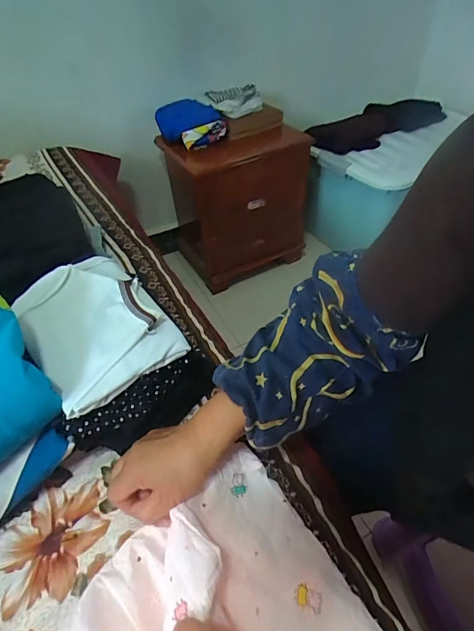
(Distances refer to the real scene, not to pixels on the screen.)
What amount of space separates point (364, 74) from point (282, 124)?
40.7 cm

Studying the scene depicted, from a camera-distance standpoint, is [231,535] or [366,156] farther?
[366,156]

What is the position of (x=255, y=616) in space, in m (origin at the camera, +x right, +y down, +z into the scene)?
(0.015, 0.244, 0.314)

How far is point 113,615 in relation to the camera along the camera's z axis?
31.8 centimetres

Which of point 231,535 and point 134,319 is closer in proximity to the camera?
point 231,535

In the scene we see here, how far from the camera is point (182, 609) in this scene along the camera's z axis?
0.923ft

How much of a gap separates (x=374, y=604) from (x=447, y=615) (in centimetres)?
38.3

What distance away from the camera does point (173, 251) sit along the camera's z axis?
1468mm

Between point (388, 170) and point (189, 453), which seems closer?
point (189, 453)

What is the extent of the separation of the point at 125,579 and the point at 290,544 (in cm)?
14.9

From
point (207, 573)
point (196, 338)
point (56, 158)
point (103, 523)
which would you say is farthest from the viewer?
point (56, 158)

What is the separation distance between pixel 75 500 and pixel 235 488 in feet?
0.548

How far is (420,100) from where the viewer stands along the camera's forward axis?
145.8 cm

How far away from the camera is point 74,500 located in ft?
1.320

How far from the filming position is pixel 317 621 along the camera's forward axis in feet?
1.026

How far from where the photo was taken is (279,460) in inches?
16.87

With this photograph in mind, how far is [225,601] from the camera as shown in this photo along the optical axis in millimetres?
320

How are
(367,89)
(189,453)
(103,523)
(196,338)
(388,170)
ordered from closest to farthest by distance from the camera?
(189,453)
(103,523)
(196,338)
(388,170)
(367,89)

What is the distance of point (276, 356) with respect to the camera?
368 mm

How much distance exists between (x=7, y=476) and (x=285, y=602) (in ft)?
0.921

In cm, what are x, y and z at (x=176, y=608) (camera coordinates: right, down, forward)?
(-4.5, 21.8, 28.7)

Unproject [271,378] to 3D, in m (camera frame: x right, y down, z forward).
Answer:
(0.032, 0.058, 0.359)

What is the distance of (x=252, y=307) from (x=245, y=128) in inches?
21.95
